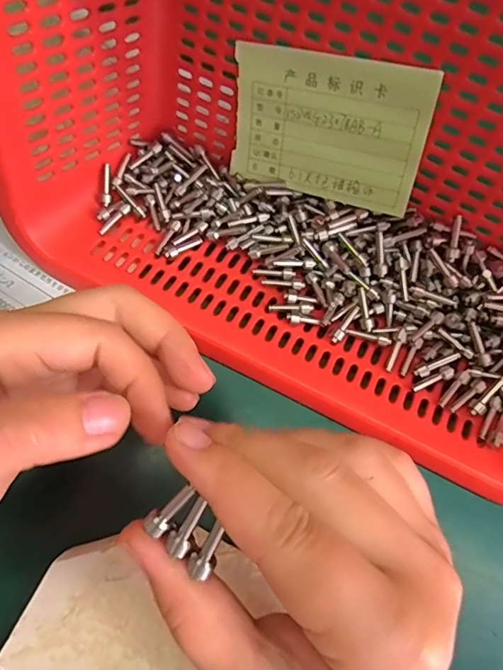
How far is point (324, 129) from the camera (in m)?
0.239
